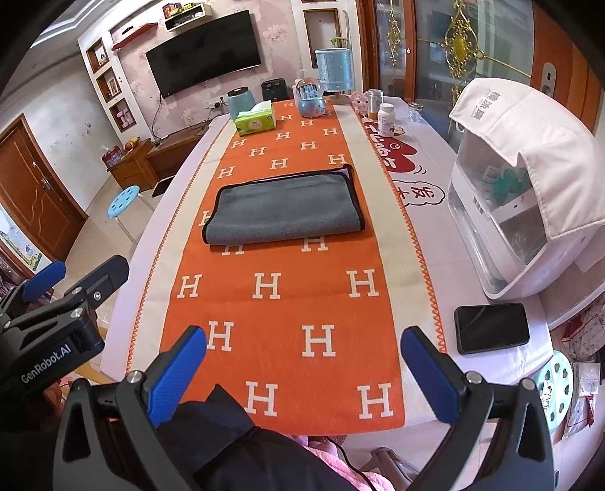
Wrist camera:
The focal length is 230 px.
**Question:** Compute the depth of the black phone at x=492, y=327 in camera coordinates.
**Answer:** approximately 25.9 cm

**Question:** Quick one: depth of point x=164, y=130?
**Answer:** approximately 203.4 cm

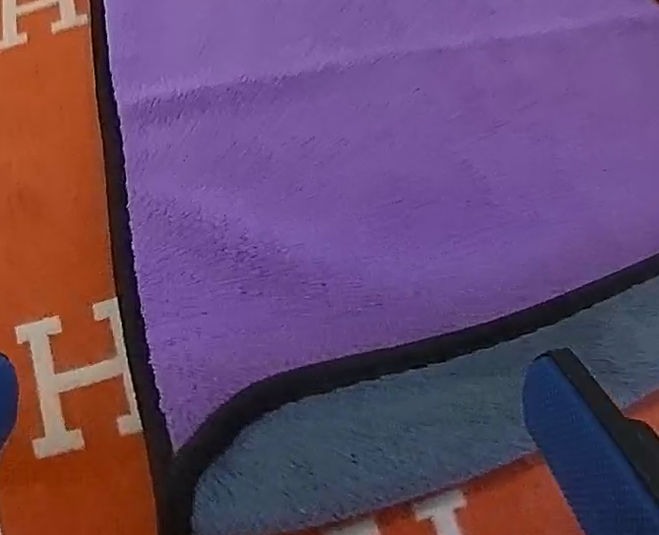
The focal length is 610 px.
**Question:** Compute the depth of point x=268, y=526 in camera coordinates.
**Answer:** approximately 15.9 cm

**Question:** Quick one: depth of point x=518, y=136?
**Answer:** approximately 23.1 cm

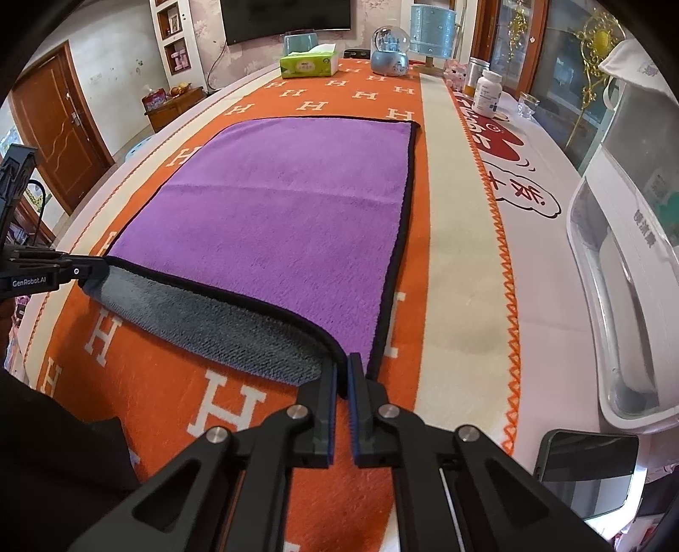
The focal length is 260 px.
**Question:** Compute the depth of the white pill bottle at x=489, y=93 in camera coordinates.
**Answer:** approximately 32.9 cm

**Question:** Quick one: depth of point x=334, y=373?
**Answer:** approximately 10.6 cm

